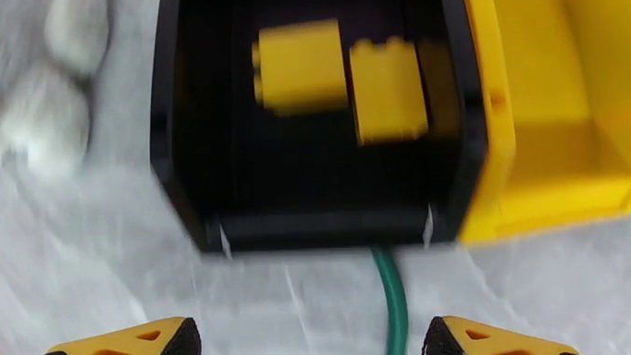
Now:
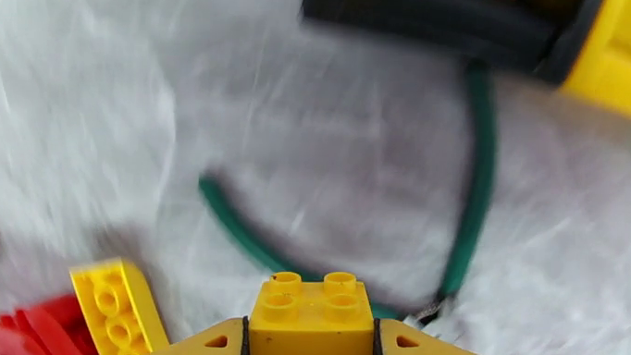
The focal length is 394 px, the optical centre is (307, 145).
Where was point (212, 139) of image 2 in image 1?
hidden
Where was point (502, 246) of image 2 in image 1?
out of view
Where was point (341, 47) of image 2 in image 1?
hidden
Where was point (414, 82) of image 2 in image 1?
[322, 261]
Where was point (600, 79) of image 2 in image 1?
[497, 229]
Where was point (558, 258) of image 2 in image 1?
hidden
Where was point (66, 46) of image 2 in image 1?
[49, 266]
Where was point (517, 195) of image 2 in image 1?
hidden
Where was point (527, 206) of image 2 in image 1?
hidden
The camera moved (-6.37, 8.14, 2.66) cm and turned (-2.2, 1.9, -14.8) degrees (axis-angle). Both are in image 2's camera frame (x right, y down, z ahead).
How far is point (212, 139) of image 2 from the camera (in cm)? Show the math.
Same point in image 1: hidden, so can't triangulate
Estimated depth ≈ 17.5 cm
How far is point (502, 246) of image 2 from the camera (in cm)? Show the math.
Same point in image 1: out of view, so can't triangulate
Estimated depth ≈ 16.8 cm
